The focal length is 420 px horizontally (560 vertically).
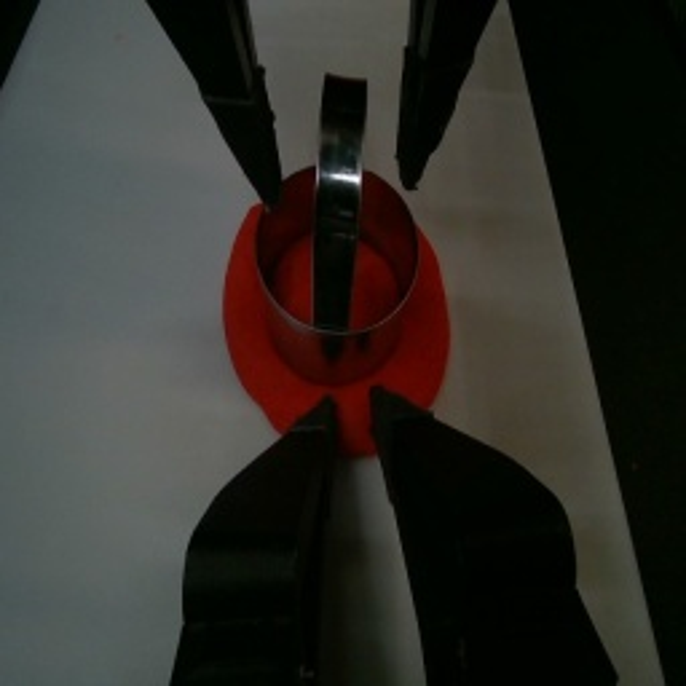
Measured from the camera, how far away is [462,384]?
6.21 inches

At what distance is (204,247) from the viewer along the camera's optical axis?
174mm

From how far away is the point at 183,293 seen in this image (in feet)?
0.54

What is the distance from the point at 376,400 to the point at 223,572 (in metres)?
0.07

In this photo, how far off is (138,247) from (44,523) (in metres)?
0.08

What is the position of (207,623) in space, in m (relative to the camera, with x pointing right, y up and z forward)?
(-0.023, -0.035, 0.069)

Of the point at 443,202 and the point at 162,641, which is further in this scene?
the point at 443,202

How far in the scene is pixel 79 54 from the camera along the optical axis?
0.694 feet

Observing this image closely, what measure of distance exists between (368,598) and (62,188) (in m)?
0.18

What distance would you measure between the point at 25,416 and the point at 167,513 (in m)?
0.06

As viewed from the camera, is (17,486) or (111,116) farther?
(111,116)

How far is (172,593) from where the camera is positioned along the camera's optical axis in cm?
12.8

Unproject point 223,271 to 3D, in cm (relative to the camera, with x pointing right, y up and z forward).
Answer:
(-4.8, 2.2, 17.0)

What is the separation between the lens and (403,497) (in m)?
0.11

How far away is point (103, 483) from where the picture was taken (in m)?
0.14

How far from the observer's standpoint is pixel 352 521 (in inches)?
5.38

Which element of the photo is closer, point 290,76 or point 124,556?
point 124,556

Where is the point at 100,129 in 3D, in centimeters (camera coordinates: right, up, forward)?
(-11.3, 7.5, 19.4)

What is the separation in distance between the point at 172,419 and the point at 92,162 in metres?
0.10

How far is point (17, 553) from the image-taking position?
0.13 meters

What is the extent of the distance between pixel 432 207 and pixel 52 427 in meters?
0.16
